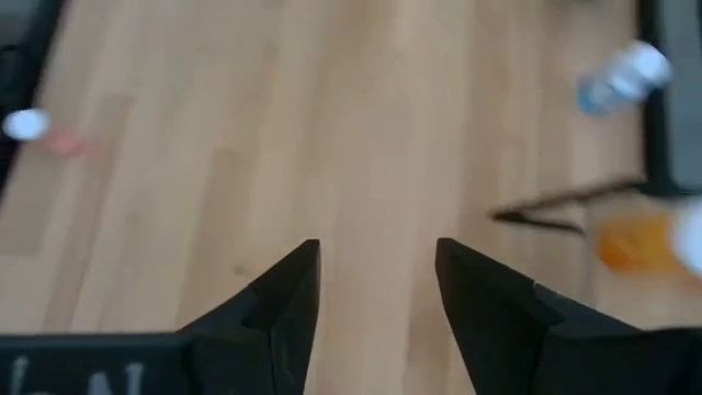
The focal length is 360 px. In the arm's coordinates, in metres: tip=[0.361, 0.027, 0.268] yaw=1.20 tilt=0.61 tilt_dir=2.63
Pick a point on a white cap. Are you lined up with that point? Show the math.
White cap: pixel (27, 122)
Going straight down, the gripper lands at: (335, 274)
Gap right in the image ≈ -0.279 m
Gap up in the image ≈ 0.127 m
Image right, in the arm's axes = (cos(yaw), sin(yaw)) = (cos(1.20), sin(1.20)) = (0.362, 0.932)
Image up, in the arm's axes = (-sin(yaw), cos(yaw)) = (-0.932, 0.362)
Move = gap right * image right + gap up * image up = -0.279 * (0.362, 0.932) + 0.127 * (-0.932, 0.362) = (-0.219, -0.214) m
Goal = tip + move = (0.361, 0.027) + (-0.219, -0.214) = (0.142, -0.187) m
Distance to move = sqrt((-0.219)^2 + (-0.214)^2) = 0.306 m
Lined up (within 0.02 m)? 0.306 >= 0.02, so no
